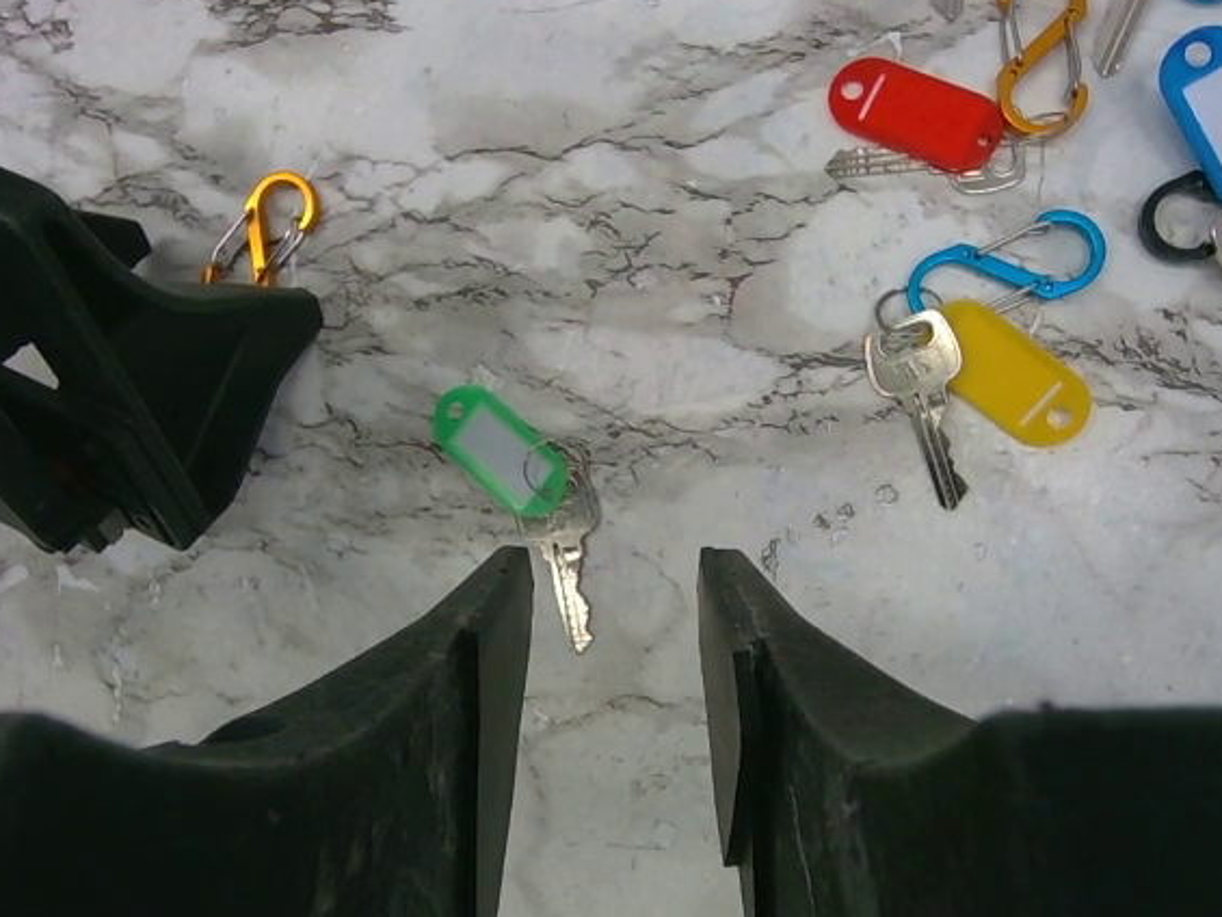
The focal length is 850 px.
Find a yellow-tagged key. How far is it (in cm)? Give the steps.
Position in the image: (1011, 379)
Endpoints: (958, 340), (1080, 430)
Apparent size = √((1080 - 958)² + (430 - 340)²) = 152 px
Physical size ≈ 3.9 cm
Distance = focal length · physical size / apparent size = 850 · 3.9 / 152 = 21.8 cm
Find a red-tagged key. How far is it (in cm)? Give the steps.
Position in the image: (896, 107)
Endpoints: (833, 80), (996, 145)
Apparent size = √((996 - 833)² + (145 - 80)²) = 175 px
Physical size ≈ 4.8 cm
Distance = focal length · physical size / apparent size = 850 · 4.8 / 175 = 23.3 cm
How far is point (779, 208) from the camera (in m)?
0.242
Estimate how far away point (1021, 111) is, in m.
0.230
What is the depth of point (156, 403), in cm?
20.5
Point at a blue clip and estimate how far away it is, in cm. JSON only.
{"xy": [1034, 286], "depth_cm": 22.1}
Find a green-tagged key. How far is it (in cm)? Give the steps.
Position in the image: (479, 431)
Endpoints: (443, 395), (559, 505)
Apparent size = √((559 - 443)² + (505 - 395)²) = 160 px
Physical size ≈ 4.9 cm
Distance = focal length · physical size / apparent size = 850 · 4.9 / 160 = 26.0 cm
